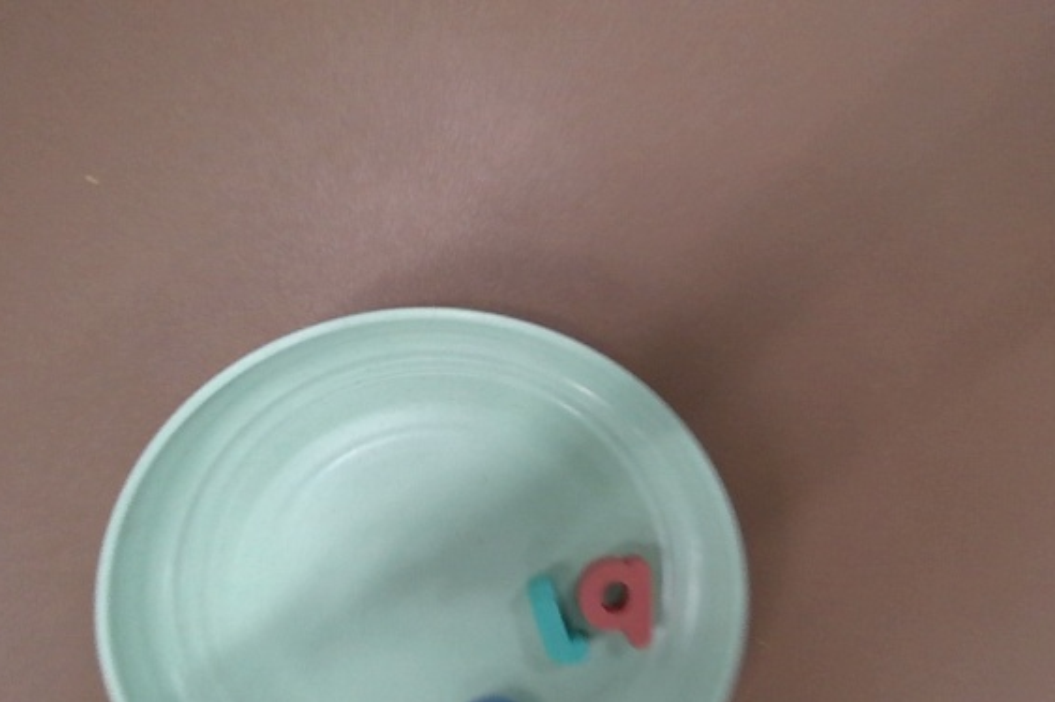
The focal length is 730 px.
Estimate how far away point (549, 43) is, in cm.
21.6
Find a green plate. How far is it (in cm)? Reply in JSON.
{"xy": [336, 543], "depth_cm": 23.5}
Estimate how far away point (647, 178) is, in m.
0.228
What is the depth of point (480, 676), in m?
0.251
